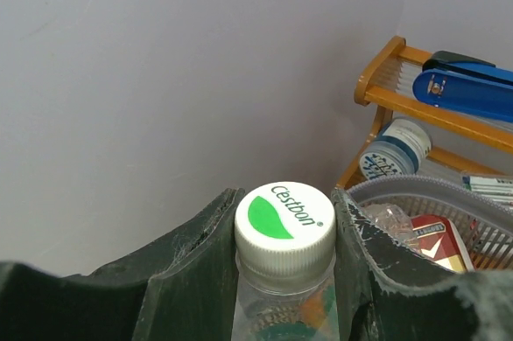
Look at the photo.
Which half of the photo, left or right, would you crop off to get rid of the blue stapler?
Right
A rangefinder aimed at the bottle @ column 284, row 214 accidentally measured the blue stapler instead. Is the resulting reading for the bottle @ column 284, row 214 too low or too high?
Too high
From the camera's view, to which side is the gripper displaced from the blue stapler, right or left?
Left
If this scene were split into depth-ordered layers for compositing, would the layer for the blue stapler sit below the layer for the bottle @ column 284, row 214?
Yes
